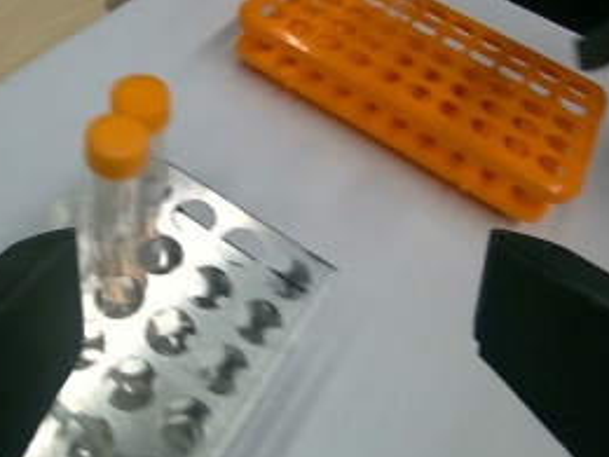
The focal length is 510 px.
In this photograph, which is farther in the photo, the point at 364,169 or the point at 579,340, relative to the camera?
the point at 364,169

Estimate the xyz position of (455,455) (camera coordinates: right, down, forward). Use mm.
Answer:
(74, 113, 266)

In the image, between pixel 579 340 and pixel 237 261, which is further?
pixel 237 261

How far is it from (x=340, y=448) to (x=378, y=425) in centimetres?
2.4

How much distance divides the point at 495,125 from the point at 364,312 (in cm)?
14.7

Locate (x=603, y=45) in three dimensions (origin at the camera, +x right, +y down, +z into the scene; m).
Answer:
(0.141, -0.088, 0.262)

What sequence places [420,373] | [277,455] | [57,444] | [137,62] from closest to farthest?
[57,444]
[277,455]
[420,373]
[137,62]

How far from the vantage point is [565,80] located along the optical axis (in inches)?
14.99

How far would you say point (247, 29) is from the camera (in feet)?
1.121

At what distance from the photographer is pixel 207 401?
17.3cm

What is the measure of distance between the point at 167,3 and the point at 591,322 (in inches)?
15.79

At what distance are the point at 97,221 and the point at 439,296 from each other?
207 mm

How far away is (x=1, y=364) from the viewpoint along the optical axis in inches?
2.47

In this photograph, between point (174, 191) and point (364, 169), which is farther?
point (364, 169)

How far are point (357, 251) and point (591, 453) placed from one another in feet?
0.783

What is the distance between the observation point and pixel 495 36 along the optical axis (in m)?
0.390

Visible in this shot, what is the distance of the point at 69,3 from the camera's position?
0.396m

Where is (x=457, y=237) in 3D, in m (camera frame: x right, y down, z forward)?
(0.096, 0.006, 0.342)

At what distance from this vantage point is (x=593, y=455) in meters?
0.077

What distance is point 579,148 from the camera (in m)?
0.345

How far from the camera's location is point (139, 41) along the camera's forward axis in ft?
1.192

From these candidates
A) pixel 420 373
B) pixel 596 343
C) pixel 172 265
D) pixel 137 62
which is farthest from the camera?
pixel 137 62

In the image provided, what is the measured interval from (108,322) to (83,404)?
0.030m
